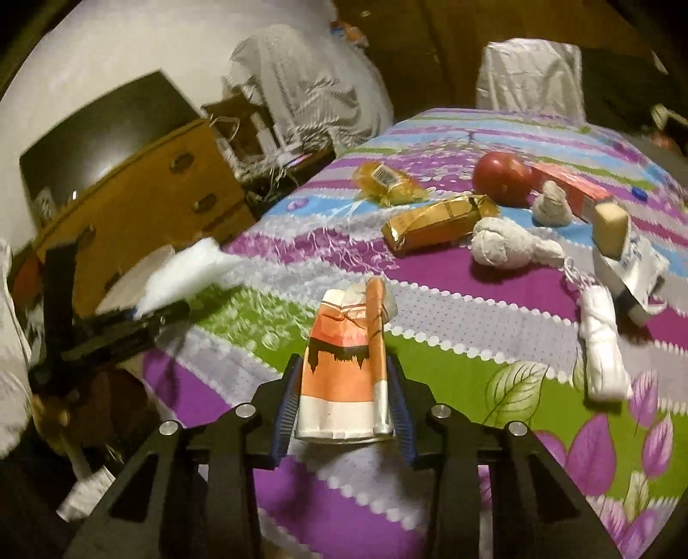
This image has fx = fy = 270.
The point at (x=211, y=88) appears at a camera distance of 41.4 in.
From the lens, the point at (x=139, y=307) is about 8.2 in away.
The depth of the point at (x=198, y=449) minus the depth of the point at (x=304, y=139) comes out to -46.7 in.
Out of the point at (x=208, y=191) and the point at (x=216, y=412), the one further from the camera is the point at (x=208, y=191).
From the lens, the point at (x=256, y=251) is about 13.0 in away.
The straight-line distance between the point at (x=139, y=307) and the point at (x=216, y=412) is 5.4 in.
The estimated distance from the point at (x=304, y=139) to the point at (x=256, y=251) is 47.6 in.
